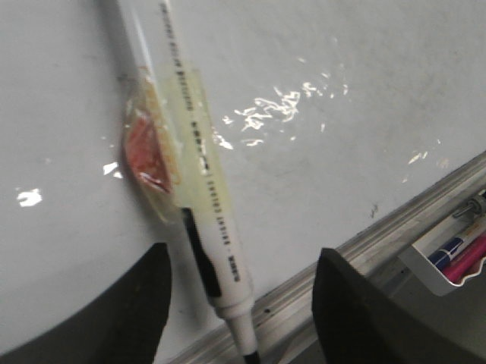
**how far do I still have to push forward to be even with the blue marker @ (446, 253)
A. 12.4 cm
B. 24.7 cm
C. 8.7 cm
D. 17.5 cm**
B

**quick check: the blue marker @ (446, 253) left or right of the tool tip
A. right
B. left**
A

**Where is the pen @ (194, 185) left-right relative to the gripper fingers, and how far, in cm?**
left 1.4 cm

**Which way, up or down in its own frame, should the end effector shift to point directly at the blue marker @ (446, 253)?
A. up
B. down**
B

